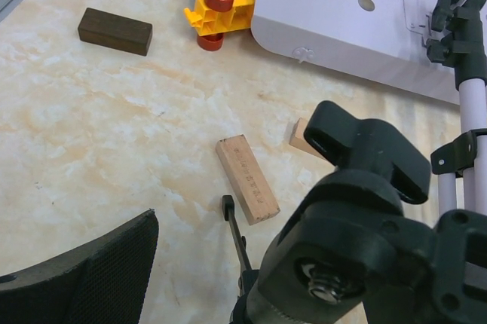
1. Which object has less sideways clearance from the picture's left border, the dark block at (114, 31) or the colourful toy?
(A) the colourful toy
(B) the dark block
(B)
2. True or false: from the camera, it is false that the colourful toy is left of the dark block at (114, 31)?
(A) false
(B) true
(B)
